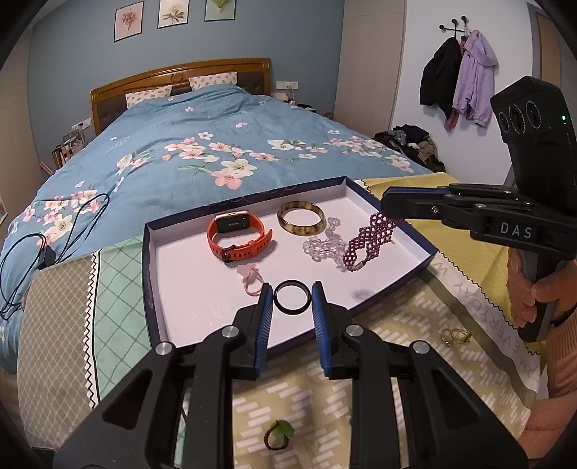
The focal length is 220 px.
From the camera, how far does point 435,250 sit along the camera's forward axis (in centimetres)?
22.3

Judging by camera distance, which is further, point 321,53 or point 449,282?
point 321,53

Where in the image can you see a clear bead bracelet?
(322, 245)

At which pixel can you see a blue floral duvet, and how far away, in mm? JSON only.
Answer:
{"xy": [216, 152], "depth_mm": 612}

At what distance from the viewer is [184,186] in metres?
0.440

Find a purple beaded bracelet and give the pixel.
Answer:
(367, 240)

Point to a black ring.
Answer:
(292, 296)

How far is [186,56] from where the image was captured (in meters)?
1.408

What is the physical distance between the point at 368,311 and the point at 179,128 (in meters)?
0.965

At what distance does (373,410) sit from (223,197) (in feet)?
1.474

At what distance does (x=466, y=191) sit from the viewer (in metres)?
0.137

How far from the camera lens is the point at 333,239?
267 mm

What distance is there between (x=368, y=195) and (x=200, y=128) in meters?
0.824

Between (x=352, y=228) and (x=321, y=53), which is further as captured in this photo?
(x=321, y=53)

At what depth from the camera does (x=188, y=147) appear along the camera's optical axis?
622 mm

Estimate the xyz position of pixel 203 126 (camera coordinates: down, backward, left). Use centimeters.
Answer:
(-49.7, -89.7, 40.9)

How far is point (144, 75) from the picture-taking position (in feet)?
4.260

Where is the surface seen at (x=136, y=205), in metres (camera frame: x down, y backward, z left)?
(-0.057, -0.383, 0.326)

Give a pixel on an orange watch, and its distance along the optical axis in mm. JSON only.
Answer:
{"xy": [237, 236], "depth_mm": 261}

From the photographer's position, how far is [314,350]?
0.165 meters

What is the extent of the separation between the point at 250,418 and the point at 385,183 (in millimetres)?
404

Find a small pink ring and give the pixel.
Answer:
[250, 279]

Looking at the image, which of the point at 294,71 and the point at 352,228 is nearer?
the point at 352,228
